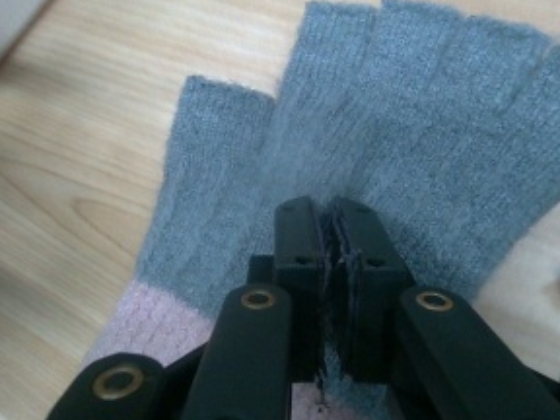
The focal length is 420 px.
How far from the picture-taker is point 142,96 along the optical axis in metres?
0.177

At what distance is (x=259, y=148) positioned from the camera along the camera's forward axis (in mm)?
112

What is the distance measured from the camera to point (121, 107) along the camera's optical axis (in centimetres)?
17.6

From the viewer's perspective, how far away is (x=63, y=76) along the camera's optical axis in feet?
0.617

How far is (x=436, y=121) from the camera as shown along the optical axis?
99mm

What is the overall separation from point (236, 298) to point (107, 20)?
179 millimetres

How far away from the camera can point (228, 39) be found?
0.181m

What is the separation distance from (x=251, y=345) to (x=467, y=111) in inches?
2.89

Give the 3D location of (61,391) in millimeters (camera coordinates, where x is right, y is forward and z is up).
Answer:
(-72, 138, -60)

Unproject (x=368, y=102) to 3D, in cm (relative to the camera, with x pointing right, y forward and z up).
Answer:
(2.2, 10.5, 2.7)

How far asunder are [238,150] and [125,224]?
66mm

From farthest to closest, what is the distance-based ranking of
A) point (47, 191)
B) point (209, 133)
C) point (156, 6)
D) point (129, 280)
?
point (156, 6)
point (47, 191)
point (129, 280)
point (209, 133)

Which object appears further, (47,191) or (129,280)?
(47,191)

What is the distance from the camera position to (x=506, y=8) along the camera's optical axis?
0.542 ft

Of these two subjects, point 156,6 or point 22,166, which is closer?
point 22,166

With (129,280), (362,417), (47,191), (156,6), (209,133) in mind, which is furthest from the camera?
(156,6)

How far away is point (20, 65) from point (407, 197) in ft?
0.621

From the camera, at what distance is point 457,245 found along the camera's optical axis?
0.320ft

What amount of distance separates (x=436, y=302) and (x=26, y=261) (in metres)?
0.149

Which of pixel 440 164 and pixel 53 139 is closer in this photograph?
pixel 440 164

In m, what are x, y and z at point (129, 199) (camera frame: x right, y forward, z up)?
(-0.057, 0.160, 0.004)

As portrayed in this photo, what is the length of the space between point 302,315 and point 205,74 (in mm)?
132

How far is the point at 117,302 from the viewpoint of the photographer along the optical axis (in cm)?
14.5
